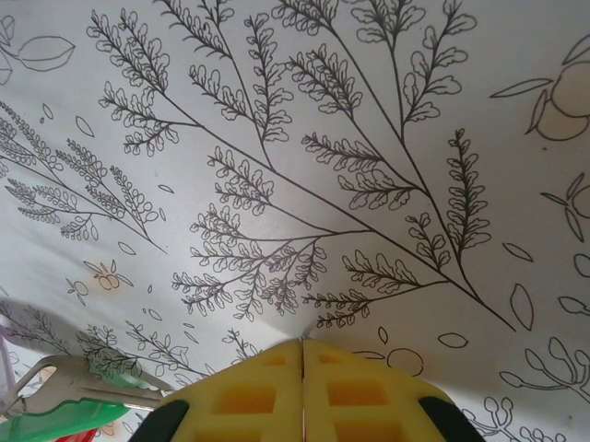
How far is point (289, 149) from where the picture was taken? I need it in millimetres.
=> Depth: 82 mm.
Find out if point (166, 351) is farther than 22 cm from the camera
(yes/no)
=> no
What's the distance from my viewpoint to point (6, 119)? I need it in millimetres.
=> About 108 mm from the camera.
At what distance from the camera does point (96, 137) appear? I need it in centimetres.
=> Estimated at 9.9 cm.
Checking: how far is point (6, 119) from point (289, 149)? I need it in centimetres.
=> Somewhere around 9.1 cm.
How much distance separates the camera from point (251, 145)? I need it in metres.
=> 0.085 m from the camera.
